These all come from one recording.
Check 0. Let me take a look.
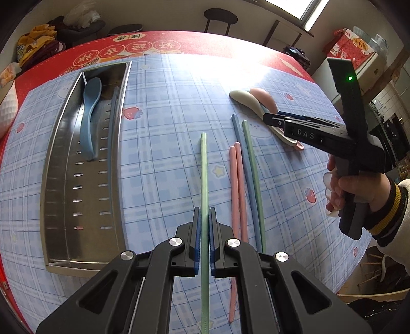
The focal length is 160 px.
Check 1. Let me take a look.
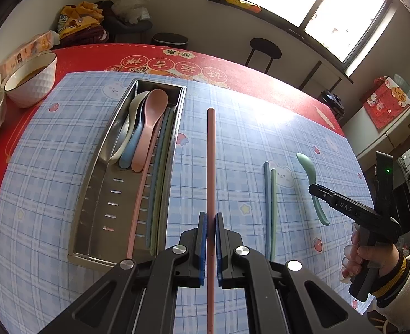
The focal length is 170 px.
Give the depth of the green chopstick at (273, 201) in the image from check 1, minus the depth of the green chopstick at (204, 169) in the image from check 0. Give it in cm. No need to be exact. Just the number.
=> 9
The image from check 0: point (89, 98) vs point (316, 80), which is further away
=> point (316, 80)
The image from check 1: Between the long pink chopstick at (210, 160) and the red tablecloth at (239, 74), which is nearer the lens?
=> long pink chopstick
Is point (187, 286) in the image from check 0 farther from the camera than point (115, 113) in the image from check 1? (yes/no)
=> no
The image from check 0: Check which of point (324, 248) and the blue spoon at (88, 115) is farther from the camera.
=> point (324, 248)
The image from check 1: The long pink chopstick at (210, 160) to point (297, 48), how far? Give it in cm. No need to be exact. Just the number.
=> 143
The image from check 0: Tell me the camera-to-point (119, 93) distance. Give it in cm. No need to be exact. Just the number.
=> 16
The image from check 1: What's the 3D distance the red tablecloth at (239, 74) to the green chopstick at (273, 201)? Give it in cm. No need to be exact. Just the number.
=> 39
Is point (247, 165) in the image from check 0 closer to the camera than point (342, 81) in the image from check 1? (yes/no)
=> yes
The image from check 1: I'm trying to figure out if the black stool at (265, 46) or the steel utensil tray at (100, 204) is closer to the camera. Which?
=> steel utensil tray
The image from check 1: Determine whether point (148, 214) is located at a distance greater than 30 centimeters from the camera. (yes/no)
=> no
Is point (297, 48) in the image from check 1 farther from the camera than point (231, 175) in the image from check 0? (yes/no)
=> yes
